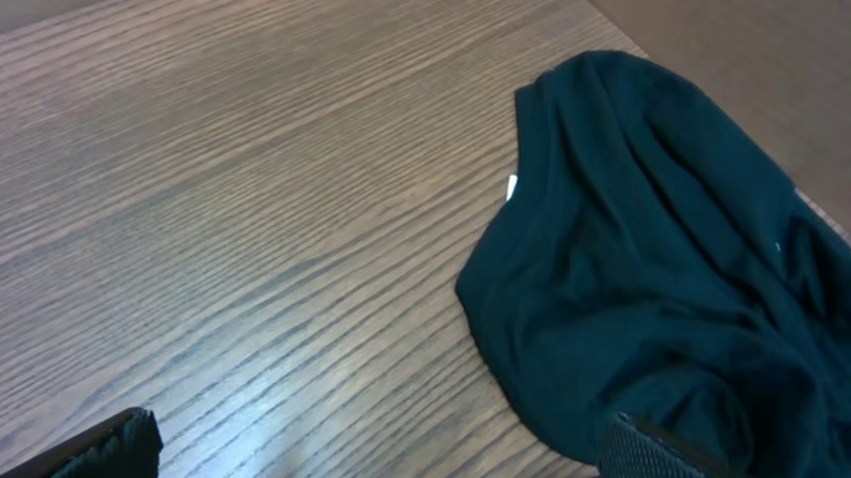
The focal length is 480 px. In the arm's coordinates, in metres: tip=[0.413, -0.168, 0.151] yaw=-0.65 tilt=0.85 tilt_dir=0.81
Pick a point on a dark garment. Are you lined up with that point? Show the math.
Dark garment: pixel (654, 282)
Where the gripper would land if lowered straight down: (340, 454)
Gap right in the picture ≈ 0.178 m
Gap up in the picture ≈ 0.093 m
Picture right, in the arm's axes = (cos(yaw), sin(yaw)) = (cos(-0.65), sin(-0.65)) = (0.796, -0.605)
Picture up, in the arm's axes = (-sin(yaw), cos(yaw)) = (0.605, 0.796)
Move = gap right × picture right + gap up × picture up = 0.178 × (0.796, -0.605) + 0.093 × (0.605, 0.796) = (0.198, -0.034) m
Goal = tip + move = (0.413, -0.168) + (0.198, -0.034) = (0.611, -0.202) m
Distance to move = √(0.198² + (-0.034)²) = 0.201 m
Lined up (within 0.02 m)? 0.201 ≥ 0.02, so no
